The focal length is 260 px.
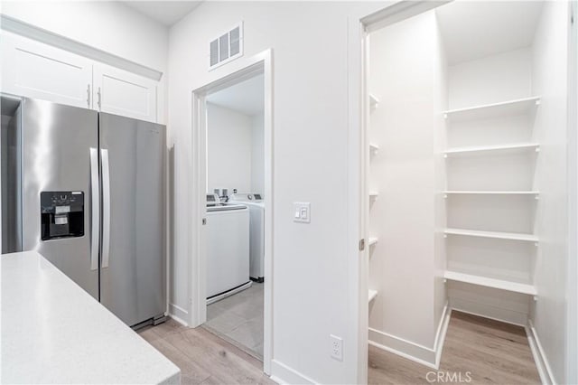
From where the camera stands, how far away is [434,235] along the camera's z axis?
6.29 ft

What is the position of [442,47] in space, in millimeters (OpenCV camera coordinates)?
(1373, -1292, 2312)

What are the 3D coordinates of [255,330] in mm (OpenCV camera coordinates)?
(-303, 1233, 2322)

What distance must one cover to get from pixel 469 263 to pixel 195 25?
11.7 ft

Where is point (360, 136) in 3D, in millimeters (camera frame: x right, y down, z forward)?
(385, -303, 1392)

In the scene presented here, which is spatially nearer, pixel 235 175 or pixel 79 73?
pixel 79 73

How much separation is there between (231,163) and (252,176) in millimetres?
550

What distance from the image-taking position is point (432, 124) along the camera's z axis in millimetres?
1892

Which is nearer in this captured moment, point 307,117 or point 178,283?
point 307,117

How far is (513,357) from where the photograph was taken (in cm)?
197

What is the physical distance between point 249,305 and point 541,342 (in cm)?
247

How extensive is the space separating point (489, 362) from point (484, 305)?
0.91 m

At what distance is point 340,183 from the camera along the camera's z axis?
146cm

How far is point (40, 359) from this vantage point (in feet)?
1.62

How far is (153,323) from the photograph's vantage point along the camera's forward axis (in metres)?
2.40

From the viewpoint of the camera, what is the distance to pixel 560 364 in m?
1.43

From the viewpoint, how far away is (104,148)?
2041 mm

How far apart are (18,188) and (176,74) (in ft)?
5.17

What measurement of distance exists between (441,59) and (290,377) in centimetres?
270

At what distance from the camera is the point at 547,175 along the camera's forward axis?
1.82 metres

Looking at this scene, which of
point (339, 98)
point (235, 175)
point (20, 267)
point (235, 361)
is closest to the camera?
point (20, 267)

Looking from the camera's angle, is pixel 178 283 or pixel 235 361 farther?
pixel 178 283

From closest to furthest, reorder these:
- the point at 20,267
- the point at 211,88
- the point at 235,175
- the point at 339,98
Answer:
the point at 20,267
the point at 339,98
the point at 211,88
the point at 235,175
